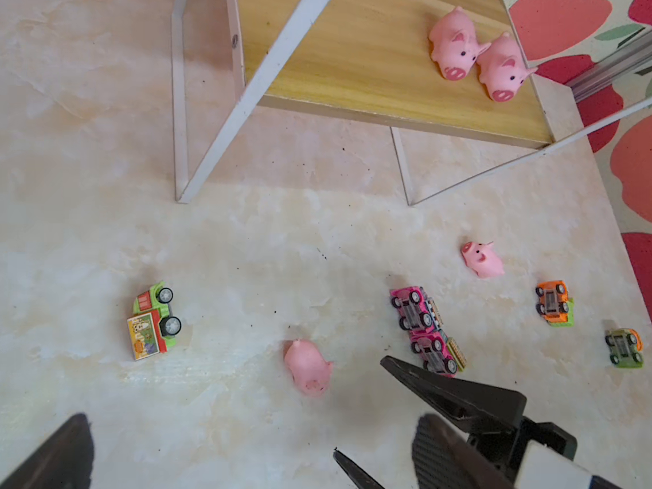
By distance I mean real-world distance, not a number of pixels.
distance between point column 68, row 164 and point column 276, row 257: 8 in
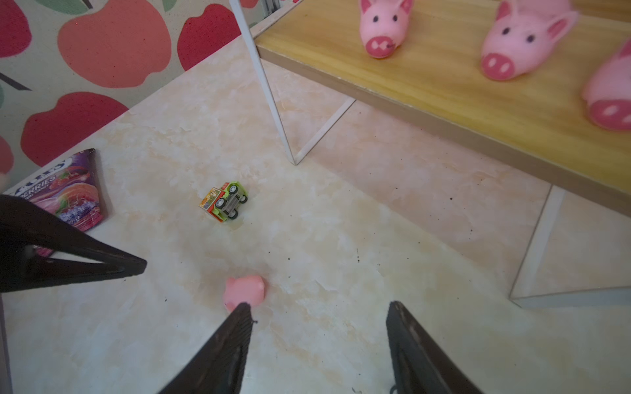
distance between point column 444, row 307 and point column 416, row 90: 8 in
